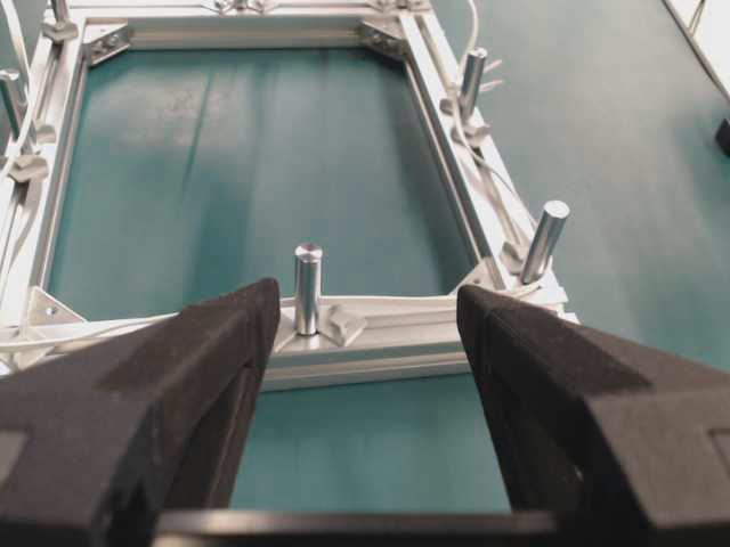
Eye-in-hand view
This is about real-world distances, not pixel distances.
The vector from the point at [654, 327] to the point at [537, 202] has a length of 11.7 cm.
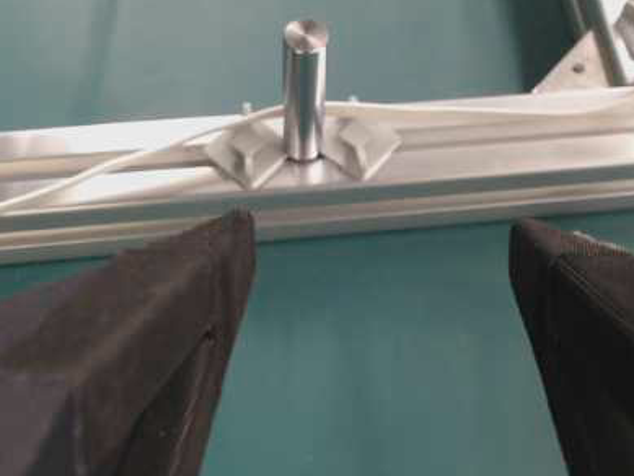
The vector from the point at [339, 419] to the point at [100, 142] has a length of 11.2 cm.
